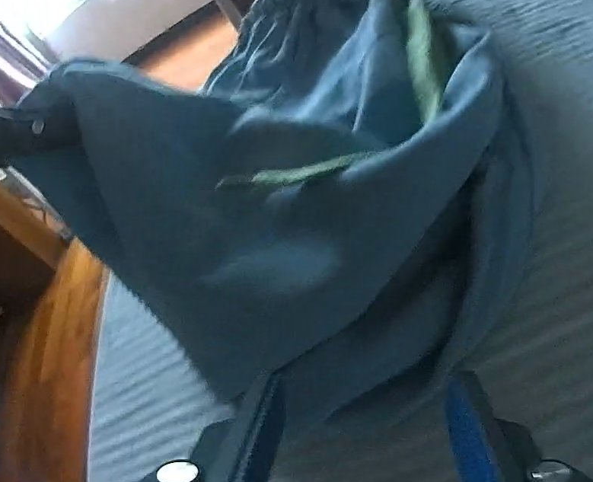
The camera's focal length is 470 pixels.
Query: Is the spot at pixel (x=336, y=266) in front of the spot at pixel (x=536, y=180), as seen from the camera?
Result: yes
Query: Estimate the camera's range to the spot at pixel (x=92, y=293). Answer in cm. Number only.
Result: 191.5
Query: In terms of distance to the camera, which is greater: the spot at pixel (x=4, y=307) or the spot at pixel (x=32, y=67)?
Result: spot at pixel (x=32, y=67)
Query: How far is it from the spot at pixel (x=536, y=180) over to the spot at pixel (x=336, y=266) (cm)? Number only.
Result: 10.7
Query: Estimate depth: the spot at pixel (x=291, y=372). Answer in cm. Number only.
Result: 17.0
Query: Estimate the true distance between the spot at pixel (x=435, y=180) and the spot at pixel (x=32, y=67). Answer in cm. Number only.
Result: 415.2
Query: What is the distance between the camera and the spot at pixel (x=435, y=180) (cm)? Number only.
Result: 15.8
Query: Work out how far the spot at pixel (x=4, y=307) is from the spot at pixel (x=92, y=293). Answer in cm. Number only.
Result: 83.8
